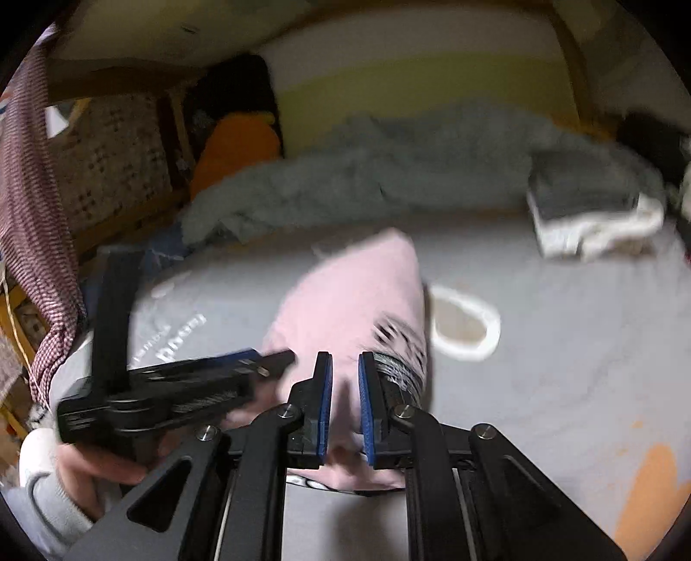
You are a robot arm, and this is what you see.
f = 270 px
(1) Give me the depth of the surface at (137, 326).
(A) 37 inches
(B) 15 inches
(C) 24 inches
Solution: (B)
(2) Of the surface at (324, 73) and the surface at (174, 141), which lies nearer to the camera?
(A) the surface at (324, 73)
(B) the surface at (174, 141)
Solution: (A)
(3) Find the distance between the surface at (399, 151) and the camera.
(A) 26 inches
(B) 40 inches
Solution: (A)
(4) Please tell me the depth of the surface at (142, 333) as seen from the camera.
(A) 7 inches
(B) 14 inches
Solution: (B)
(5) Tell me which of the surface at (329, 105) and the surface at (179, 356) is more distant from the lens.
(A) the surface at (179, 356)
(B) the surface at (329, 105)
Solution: (B)
